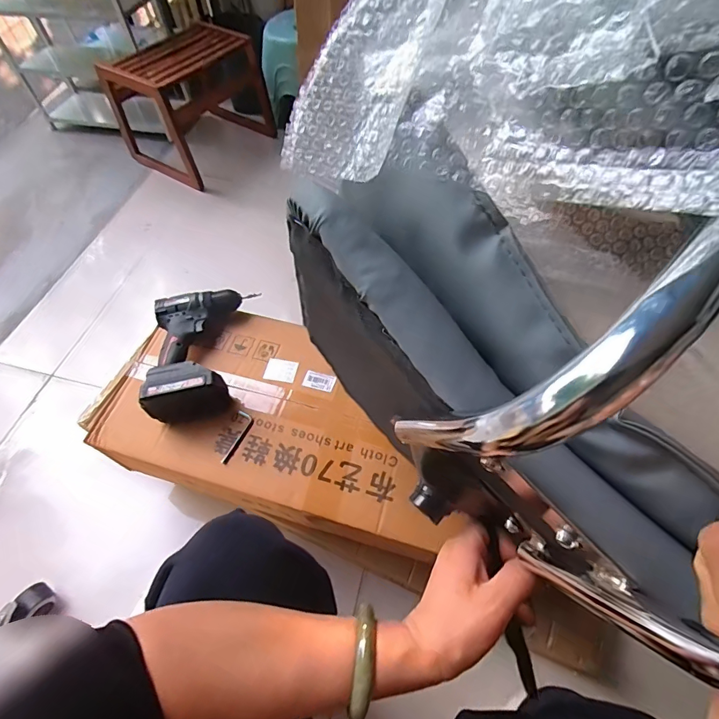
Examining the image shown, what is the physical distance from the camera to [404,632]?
295 mm

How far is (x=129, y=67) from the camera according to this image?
1.235m

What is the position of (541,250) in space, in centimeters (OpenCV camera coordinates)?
(11.4, -6.9, 26.9)

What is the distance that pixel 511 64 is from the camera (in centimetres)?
16.8

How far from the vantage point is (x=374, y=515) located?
58.5 centimetres

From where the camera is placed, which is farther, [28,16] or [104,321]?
[28,16]

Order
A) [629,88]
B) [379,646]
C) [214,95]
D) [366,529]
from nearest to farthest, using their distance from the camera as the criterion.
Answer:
[629,88] → [379,646] → [366,529] → [214,95]

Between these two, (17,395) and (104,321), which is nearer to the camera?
(17,395)

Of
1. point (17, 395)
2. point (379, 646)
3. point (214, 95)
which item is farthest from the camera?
point (214, 95)

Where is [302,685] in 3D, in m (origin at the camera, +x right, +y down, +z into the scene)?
(-0.035, 0.204, 0.267)

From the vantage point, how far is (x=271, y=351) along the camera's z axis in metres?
0.724

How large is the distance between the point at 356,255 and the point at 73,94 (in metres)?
2.200

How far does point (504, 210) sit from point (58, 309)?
1277 mm

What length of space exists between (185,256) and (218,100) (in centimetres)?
54.2

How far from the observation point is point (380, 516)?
583 millimetres

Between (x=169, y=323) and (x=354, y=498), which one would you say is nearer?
(x=354, y=498)

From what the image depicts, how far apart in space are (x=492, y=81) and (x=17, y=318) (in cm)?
130.4

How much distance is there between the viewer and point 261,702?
25.9 centimetres

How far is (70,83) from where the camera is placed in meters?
1.798

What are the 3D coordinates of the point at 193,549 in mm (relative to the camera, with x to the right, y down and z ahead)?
(-143, 164, 370)

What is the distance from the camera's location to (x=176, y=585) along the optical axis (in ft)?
1.152

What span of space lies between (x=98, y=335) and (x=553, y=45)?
1.223m

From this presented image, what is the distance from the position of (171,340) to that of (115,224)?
2.699 ft
